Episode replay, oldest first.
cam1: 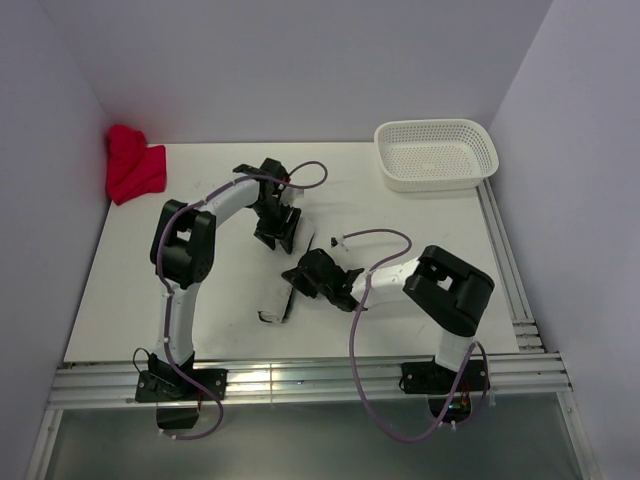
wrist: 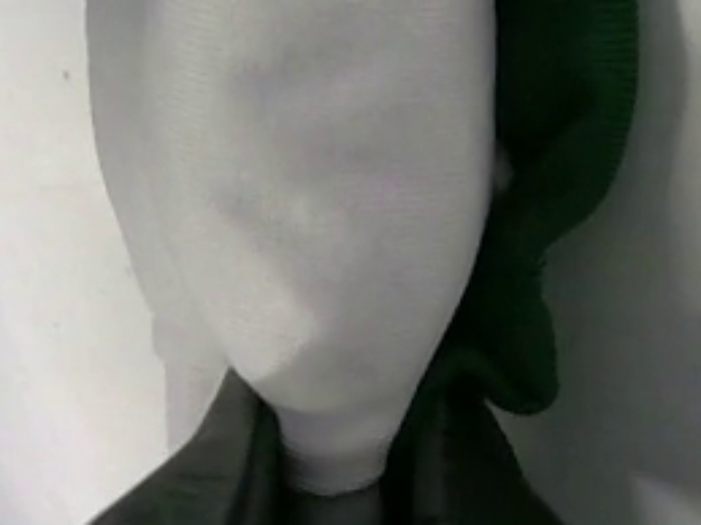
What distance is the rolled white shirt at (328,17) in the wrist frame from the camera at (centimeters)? 11.3
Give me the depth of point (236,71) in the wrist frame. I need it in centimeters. 11.5
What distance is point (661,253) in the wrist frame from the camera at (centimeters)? 12.9
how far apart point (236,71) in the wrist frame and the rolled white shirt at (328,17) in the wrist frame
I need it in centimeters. 1.1
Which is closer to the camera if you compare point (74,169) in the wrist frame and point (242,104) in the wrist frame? point (242,104) in the wrist frame
